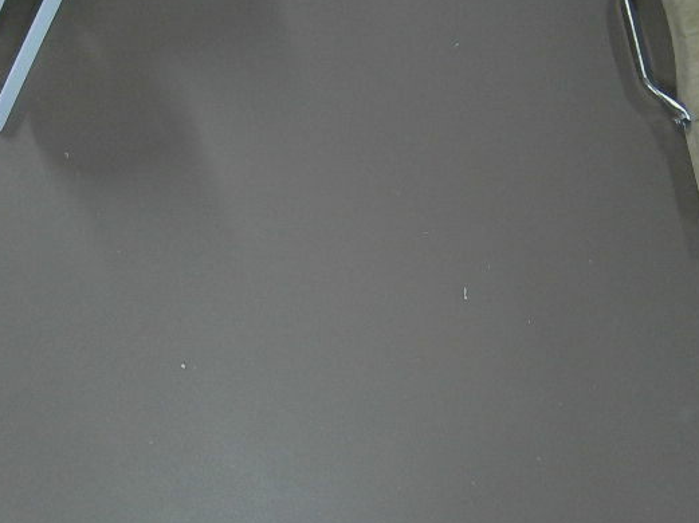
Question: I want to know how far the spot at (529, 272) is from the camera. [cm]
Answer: Maybe 36.9 cm.

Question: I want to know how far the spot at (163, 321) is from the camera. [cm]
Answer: Maybe 39.9 cm.

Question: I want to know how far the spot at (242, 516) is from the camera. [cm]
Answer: Maybe 40.4 cm.

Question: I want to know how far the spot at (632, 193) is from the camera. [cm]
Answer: Maybe 35.8 cm.

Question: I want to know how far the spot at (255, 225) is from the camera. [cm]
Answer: Maybe 38.6 cm.

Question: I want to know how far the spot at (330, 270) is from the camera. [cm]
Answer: Maybe 38.3 cm.

